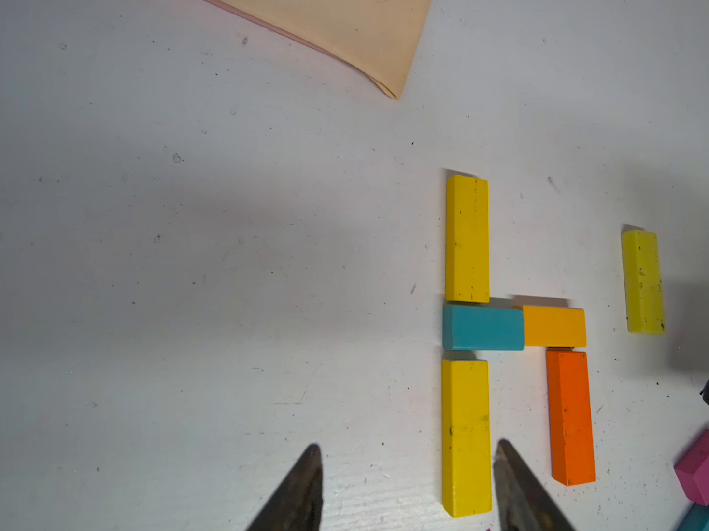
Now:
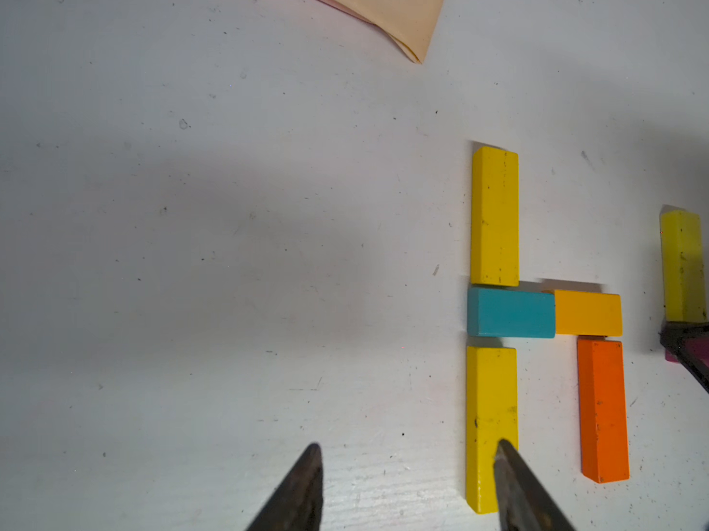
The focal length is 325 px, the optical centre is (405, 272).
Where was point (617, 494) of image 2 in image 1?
[586, 496]
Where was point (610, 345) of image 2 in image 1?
[576, 355]
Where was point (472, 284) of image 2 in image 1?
[446, 301]
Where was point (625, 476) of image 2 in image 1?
[592, 479]
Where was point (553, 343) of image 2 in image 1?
[523, 355]
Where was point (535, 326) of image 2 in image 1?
[506, 339]
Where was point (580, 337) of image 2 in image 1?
[549, 349]
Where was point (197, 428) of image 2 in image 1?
[187, 442]
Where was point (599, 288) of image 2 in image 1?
[566, 303]
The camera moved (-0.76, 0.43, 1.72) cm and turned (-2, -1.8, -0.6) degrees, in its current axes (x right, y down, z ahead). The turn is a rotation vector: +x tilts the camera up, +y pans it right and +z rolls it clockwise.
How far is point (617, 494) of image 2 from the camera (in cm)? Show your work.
Same point in image 1: (586, 496)
Lens distortion: small, but non-square pixels can throw off triangulation
Estimated depth ≈ 23.9 cm
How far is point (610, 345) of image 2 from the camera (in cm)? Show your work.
Same point in image 1: (576, 355)
Lens distortion: small
Without the rotation = (576, 355) rotated by (2, 1.8, 0.6) degrees = (587, 346)
Parallax in x = 587 - 610 = -23 px
Pixels from centre = 587 - 405 = 182 px
Depth = (focal length × move right - pixels from centre × move ahead) / parallax = (325 × (-0.76) - 182 × 1.72) / (-23) = (-247 - 313.04) / (-23) = -560.04 / (-23) = 24.3 cm
